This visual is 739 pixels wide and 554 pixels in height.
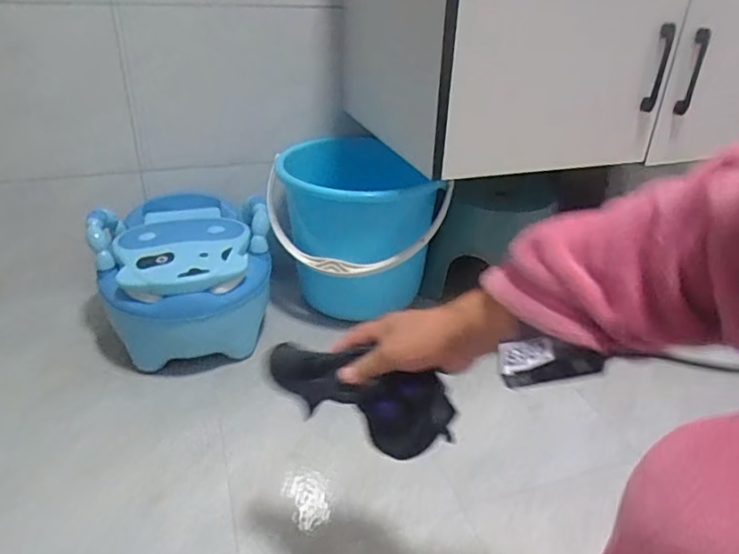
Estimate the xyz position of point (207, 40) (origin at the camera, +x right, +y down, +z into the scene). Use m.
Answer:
(-0.347, -0.508, 1.196)

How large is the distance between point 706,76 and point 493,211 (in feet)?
1.311

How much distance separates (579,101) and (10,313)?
1217 millimetres

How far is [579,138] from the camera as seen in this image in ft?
3.880

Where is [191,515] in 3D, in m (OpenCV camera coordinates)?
(-0.241, 0.323, 0.753)

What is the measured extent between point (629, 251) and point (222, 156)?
125.2 cm

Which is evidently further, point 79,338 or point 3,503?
point 79,338

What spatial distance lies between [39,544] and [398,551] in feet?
1.499

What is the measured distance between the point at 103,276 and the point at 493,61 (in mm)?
794

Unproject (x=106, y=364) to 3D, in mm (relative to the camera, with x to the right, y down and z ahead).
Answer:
(-482, 161, 1018)

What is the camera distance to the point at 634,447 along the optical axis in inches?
33.87

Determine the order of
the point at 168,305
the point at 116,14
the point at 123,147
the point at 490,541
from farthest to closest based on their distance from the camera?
the point at 123,147 → the point at 116,14 → the point at 168,305 → the point at 490,541

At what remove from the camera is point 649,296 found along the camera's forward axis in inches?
13.90

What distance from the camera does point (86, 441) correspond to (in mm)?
858

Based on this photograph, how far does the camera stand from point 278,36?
3.953ft

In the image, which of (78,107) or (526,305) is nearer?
(526,305)

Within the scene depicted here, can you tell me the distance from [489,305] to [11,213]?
43.33 inches

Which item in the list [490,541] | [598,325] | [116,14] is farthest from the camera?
[116,14]

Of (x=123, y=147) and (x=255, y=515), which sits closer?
(x=255, y=515)

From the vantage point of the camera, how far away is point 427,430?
19.61 inches

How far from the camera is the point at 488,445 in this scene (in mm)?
833

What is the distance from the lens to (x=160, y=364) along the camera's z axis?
98.6cm

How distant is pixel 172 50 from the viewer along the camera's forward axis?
120.2 cm
